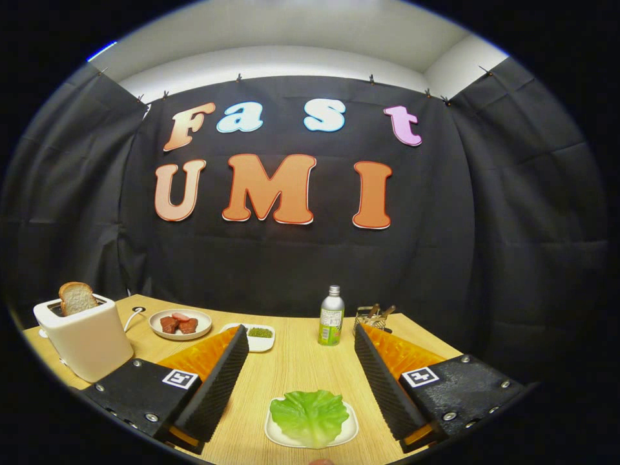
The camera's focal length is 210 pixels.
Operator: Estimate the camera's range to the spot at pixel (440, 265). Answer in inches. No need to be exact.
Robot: Estimated at 31 inches.
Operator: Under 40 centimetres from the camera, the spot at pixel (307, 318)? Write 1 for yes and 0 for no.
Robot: 0
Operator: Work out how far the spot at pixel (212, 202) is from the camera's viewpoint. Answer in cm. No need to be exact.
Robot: Close to 84 centimetres.
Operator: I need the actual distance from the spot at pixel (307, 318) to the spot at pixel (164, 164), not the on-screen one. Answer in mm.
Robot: It comes to 1097 millimetres.
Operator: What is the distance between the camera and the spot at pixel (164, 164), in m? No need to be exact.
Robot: Roughly 0.86 metres from the viewpoint.
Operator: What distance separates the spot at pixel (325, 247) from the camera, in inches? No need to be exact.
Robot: The depth is 33 inches.
